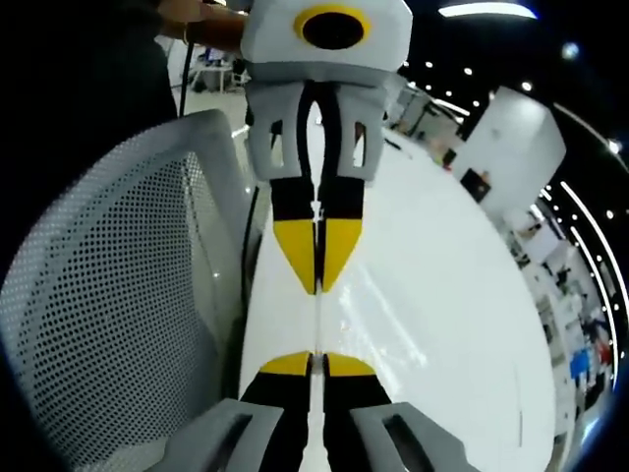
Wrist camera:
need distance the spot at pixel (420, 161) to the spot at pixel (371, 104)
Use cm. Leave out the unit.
121.2
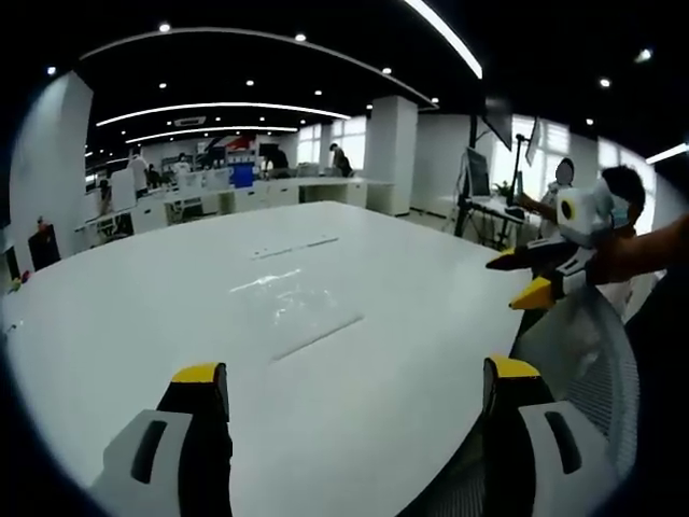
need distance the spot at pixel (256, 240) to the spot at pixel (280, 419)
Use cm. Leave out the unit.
59.4
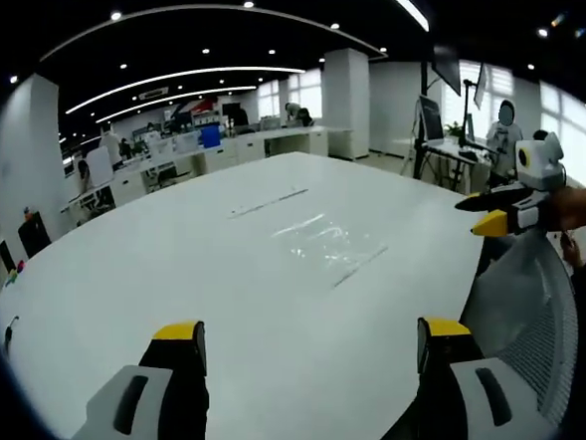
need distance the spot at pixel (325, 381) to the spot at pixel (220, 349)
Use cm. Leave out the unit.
14.6
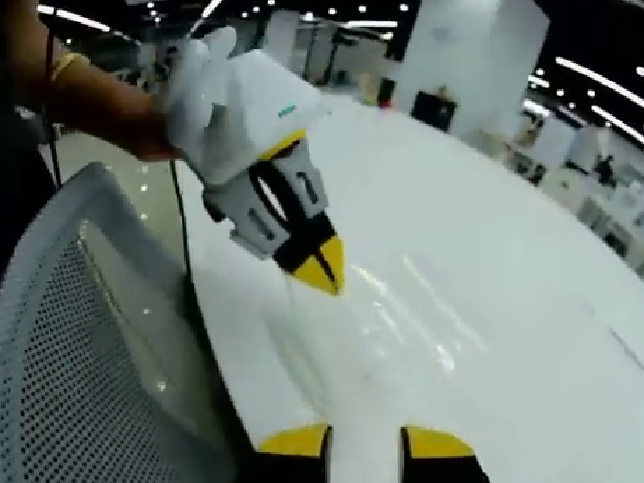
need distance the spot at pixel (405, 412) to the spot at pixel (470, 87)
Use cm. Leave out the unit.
278.7
